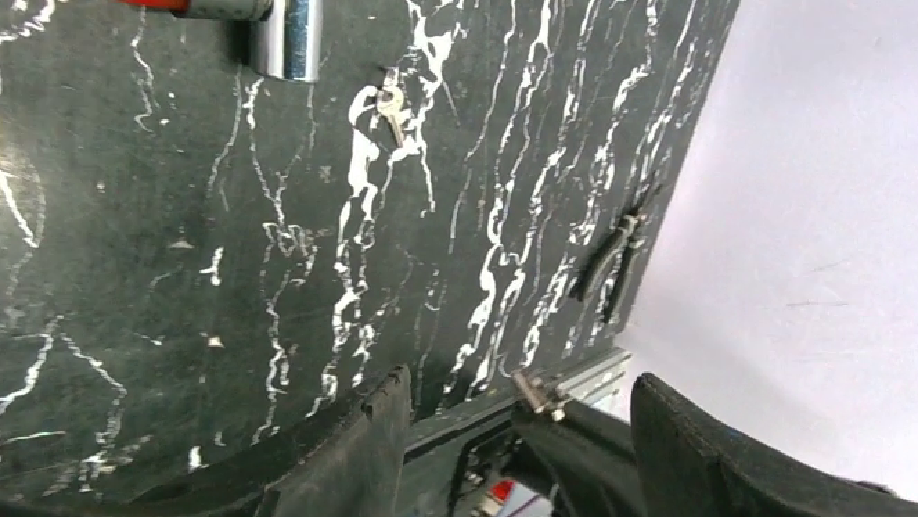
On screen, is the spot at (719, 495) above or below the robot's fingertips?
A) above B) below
B) below
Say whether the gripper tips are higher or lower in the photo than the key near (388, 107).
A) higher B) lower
B) lower
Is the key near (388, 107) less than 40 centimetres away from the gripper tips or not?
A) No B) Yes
B) Yes
